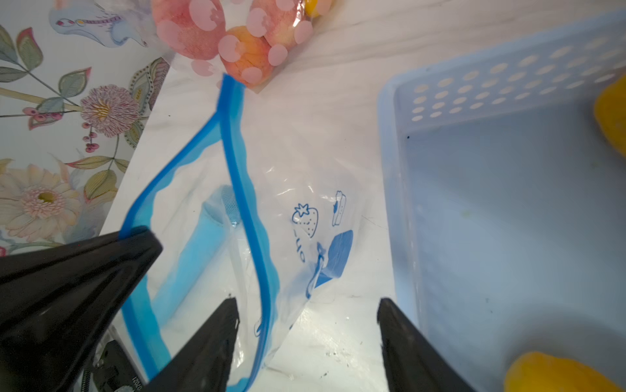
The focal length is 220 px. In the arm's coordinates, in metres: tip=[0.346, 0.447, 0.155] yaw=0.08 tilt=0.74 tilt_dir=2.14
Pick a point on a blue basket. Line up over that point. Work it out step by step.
Blue basket: at (505, 172)
Going straight down, the gripper lands at: (360, 267)
Error right in the picture ≈ 0.120 m
Error up in the picture ≈ 0.078 m
Picture right, in the arm's axes = (cos(yaw), sin(yaw)) = (cos(0.08), sin(0.08)) = (0.997, 0.080)
Picture up, in the arm's axes = (-sin(yaw), cos(yaw)) = (-0.080, 0.997)
Move = error right * picture right + error up * picture up = 0.120 * (0.997, 0.080) + 0.078 * (-0.080, 0.997) = (0.113, 0.087) m
New position = tip + move = (0.346, 0.447) + (0.113, 0.087) = (0.459, 0.534) m
Distance to move = sqrt(0.113^2 + 0.087^2) = 0.143 m
Lined up to begin with (within 0.02 m)? 0.143 >= 0.02, so no
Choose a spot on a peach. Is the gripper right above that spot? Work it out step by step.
Peach: at (190, 22)
Going straight down, the gripper lands at: (360, 267)
Error right in the picture ≈ -0.121 m
Error up in the picture ≈ 0.200 m
Picture right, in the arm's axes = (cos(yaw), sin(yaw)) = (cos(0.08), sin(0.08)) = (0.997, 0.080)
Picture up, in the arm's axes = (-sin(yaw), cos(yaw)) = (-0.080, 0.997)
Move = error right * picture right + error up * picture up = -0.121 * (0.997, 0.080) + 0.200 * (-0.080, 0.997) = (-0.137, 0.190) m
New position = tip + move = (0.346, 0.447) + (-0.137, 0.190) = (0.209, 0.637) m
Distance to move = sqrt((-0.137)^2 + 0.190^2) = 0.234 m
Lined up (within 0.02 m)? 0.234 >= 0.02, so no
